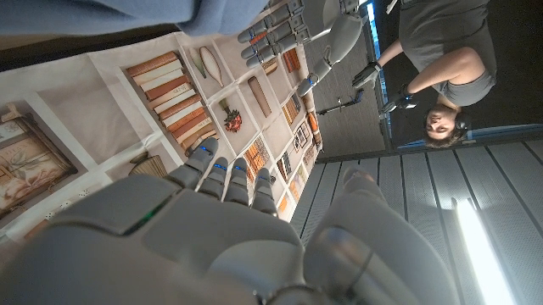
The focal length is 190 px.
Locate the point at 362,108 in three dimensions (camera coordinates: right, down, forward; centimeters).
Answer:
(102.6, -49.3, 203.5)

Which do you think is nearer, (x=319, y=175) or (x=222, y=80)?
(x=222, y=80)

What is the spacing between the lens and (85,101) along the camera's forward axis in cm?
36.7

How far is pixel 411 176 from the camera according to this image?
1.763m

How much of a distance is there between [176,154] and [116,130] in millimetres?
134

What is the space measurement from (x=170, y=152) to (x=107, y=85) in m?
0.180

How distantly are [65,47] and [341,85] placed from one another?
208.4 centimetres

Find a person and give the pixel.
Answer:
[433, 59]

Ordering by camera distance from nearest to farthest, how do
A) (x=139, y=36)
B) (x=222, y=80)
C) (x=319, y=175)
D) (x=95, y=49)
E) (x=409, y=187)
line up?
(x=95, y=49) < (x=139, y=36) < (x=222, y=80) < (x=409, y=187) < (x=319, y=175)

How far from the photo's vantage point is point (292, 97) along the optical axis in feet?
3.391

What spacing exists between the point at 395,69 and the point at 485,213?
1.231 metres

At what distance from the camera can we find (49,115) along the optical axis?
333 millimetres

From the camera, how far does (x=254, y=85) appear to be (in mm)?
784

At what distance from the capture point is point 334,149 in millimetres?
2411

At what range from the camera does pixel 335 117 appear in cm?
220.4

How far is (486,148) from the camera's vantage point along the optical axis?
1.650 m

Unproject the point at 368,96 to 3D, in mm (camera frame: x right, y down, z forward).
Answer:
(1048, -587, 1956)

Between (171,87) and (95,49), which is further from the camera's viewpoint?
(171,87)
